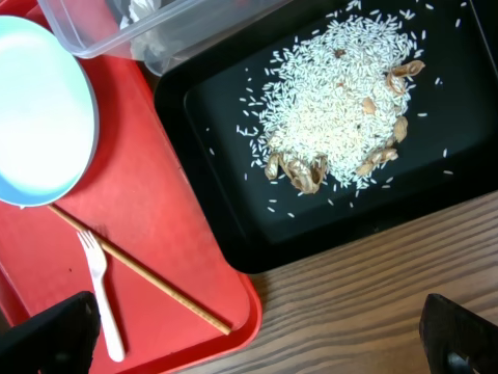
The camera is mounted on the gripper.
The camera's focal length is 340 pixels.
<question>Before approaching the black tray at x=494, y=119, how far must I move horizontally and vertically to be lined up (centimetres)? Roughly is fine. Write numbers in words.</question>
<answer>nineteen centimetres to the right, then one centimetre up</answer>
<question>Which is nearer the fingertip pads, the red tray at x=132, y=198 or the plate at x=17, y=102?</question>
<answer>the red tray</answer>
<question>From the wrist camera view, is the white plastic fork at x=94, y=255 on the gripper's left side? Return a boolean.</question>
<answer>true</answer>
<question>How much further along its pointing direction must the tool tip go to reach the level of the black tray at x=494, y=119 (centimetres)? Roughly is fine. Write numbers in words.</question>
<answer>nineteen centimetres</answer>
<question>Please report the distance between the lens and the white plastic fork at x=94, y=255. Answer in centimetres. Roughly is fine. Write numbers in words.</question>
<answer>thirty-six centimetres</answer>
